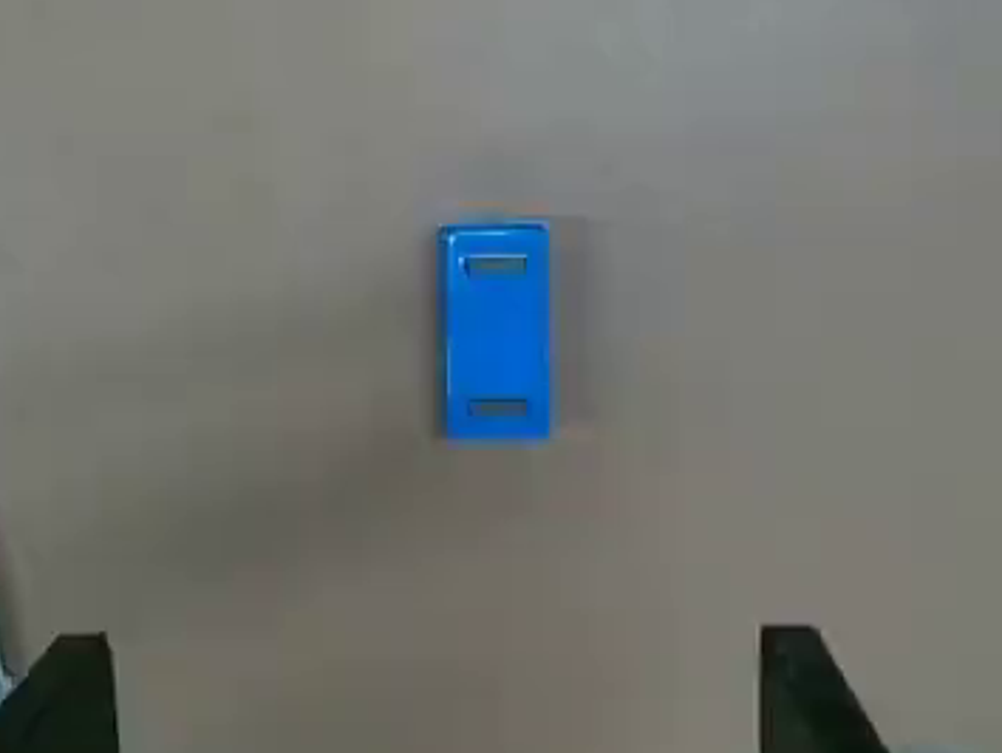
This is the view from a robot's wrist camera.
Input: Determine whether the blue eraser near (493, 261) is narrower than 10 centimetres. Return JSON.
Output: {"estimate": true}
